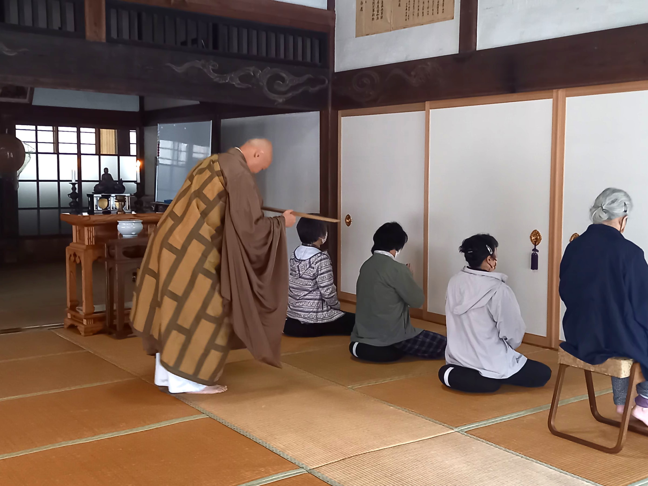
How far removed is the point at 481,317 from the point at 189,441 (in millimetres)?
1448

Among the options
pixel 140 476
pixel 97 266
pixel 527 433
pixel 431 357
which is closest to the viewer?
pixel 140 476

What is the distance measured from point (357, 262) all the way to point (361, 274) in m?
1.79

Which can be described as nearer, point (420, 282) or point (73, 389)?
point (73, 389)

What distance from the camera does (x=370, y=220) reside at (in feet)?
18.0

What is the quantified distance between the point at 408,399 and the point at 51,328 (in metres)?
2.77

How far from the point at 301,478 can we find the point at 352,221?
3453 mm

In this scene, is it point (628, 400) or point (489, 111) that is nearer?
point (628, 400)

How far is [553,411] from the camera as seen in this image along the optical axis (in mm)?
2803

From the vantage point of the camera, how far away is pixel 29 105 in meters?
7.69

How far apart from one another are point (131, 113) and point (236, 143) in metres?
2.54

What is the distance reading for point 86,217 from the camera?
4.64m

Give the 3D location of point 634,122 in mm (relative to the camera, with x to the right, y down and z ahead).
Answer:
(1728, -670, 3760)

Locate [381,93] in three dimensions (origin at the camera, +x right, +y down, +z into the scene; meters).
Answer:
(0.45, -1.17, 5.28)

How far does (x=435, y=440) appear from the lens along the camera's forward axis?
8.93 ft

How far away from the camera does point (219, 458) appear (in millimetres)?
2529

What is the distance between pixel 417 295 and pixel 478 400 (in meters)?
0.73

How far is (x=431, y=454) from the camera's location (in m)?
2.58

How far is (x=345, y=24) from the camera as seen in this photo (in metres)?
5.54

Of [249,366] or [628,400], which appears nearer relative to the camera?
[628,400]

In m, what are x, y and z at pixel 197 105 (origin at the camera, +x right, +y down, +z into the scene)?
(-1.31, -1.43, 7.04)

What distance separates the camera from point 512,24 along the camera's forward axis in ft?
14.3

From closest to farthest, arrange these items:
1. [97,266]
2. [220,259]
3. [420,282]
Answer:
[220,259], [420,282], [97,266]
